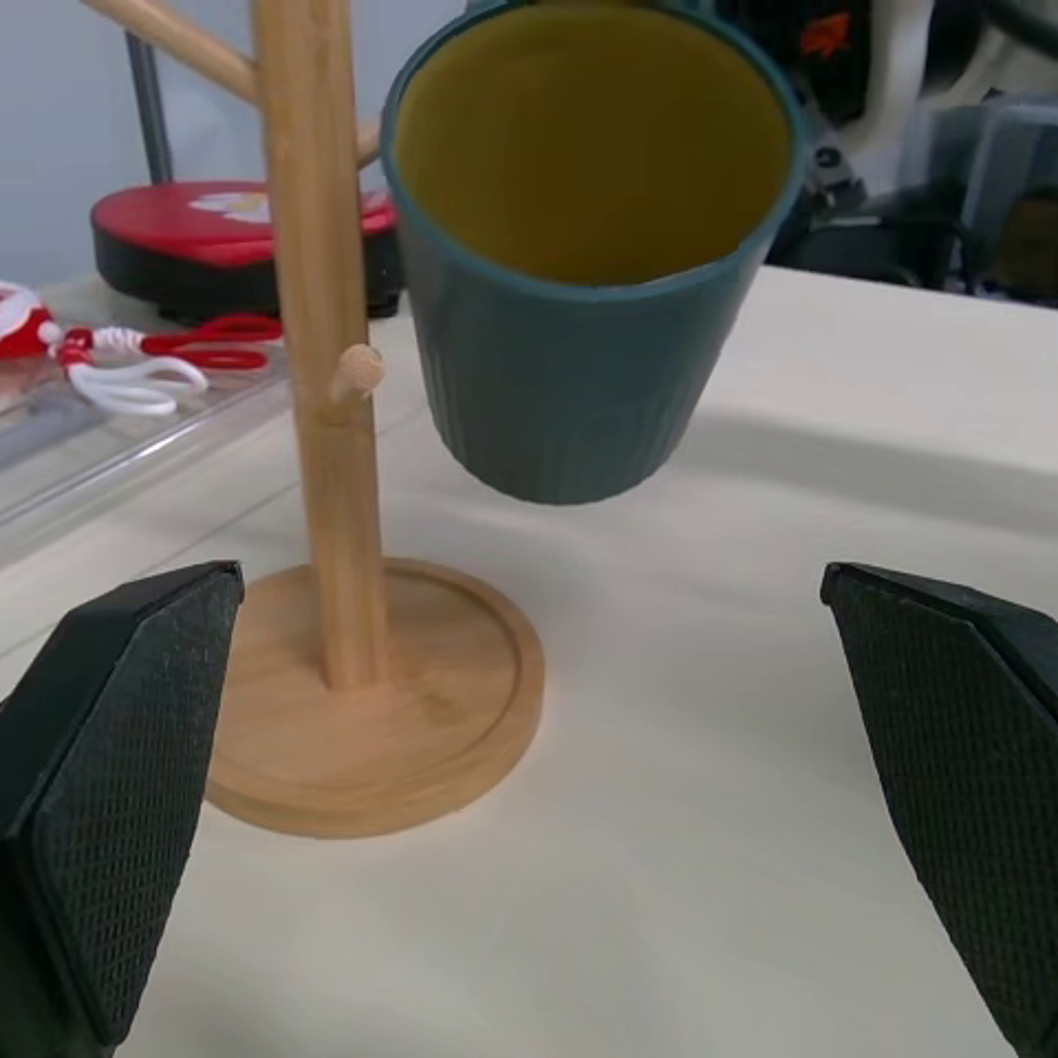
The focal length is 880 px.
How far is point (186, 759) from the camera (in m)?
0.082
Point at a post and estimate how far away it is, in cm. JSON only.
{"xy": [303, 34], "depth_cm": 18.8}
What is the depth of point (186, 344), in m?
0.518
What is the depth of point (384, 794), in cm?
25.5
